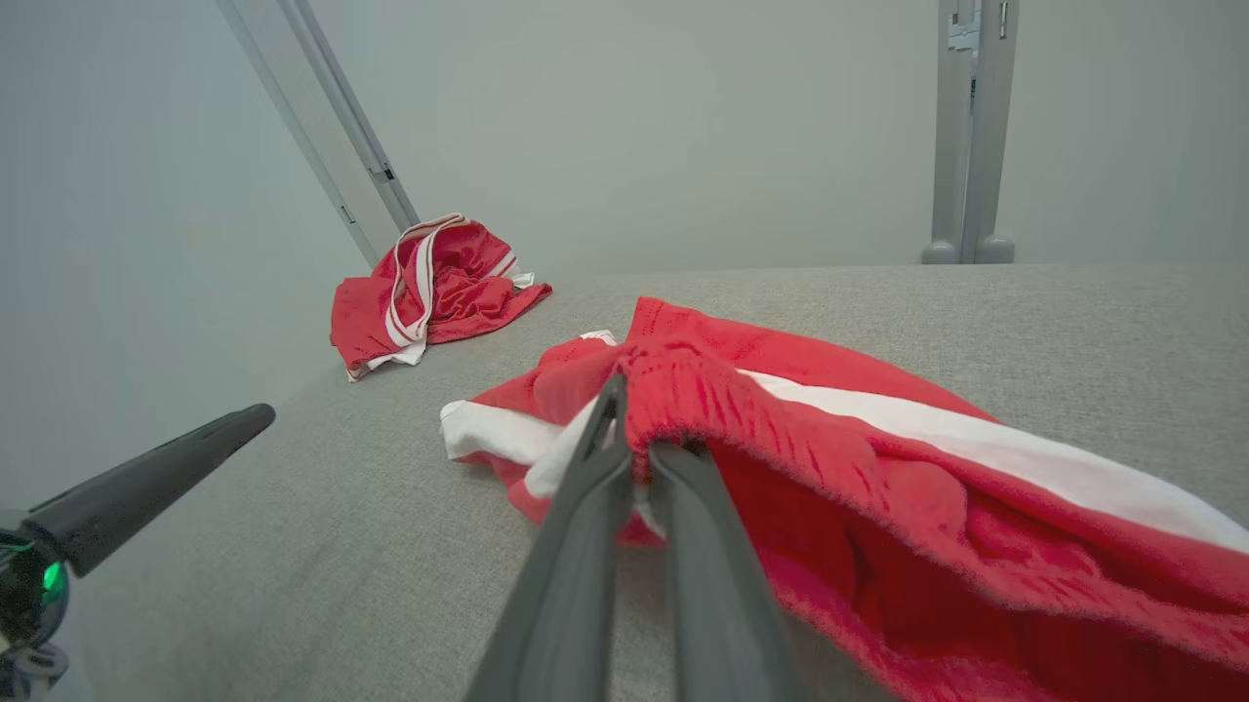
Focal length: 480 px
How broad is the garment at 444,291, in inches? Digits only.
7.6
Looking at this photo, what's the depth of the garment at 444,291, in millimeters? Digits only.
460
